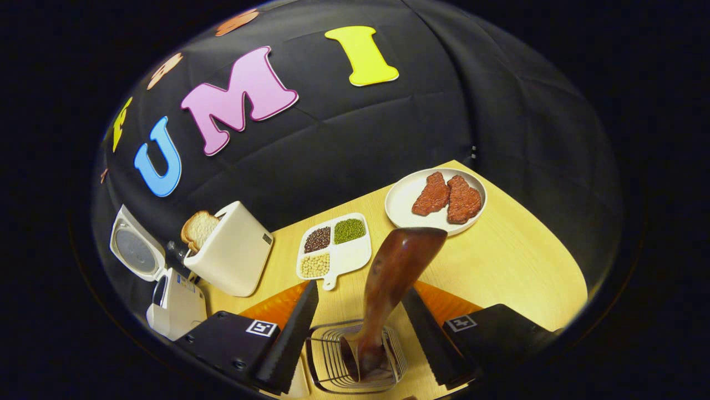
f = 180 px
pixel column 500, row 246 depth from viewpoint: 19 cm.
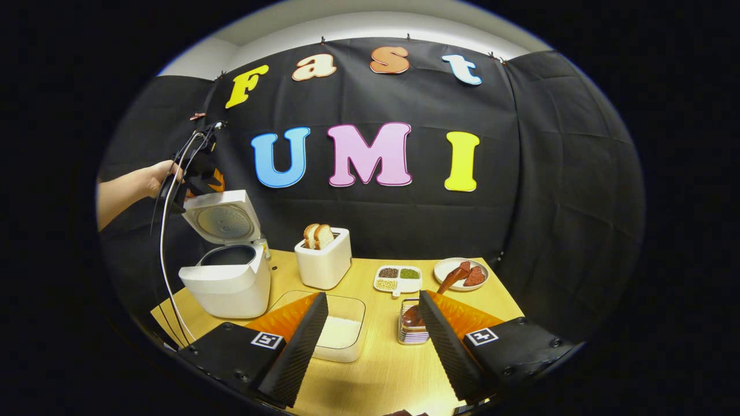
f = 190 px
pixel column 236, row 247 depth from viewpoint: 50 cm.
